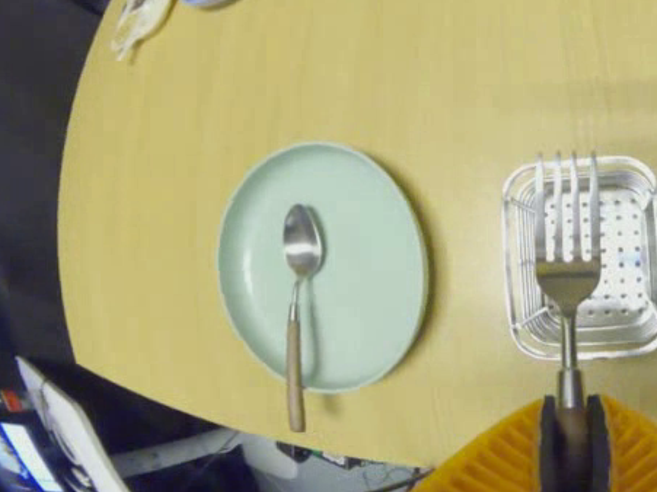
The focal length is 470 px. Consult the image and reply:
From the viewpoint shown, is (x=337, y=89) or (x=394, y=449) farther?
(x=337, y=89)

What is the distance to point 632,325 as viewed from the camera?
24.5 centimetres

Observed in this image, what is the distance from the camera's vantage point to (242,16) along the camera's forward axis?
485 mm

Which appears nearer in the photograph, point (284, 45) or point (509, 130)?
point (509, 130)

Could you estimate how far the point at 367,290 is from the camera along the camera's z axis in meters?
0.357

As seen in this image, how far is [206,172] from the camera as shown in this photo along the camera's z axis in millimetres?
483

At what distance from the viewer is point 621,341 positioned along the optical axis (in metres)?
0.246

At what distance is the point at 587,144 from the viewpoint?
26.8cm

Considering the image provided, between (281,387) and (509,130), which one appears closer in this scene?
(509,130)

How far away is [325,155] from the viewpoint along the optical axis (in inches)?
14.34

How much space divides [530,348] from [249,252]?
0.838ft

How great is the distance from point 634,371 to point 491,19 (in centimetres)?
32.1

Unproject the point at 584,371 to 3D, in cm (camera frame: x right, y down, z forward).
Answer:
(16.0, 10.1, 26.9)

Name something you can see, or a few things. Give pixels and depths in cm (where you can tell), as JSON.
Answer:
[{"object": "wire cutlery holder", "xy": [631, 268]}, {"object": "plate", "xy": [380, 246], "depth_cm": 34.8}]

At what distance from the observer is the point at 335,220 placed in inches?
14.79

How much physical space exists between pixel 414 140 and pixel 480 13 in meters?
0.129

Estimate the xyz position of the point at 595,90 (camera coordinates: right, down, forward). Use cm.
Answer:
(17.4, -12.4, 26.5)

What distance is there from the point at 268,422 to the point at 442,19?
444mm
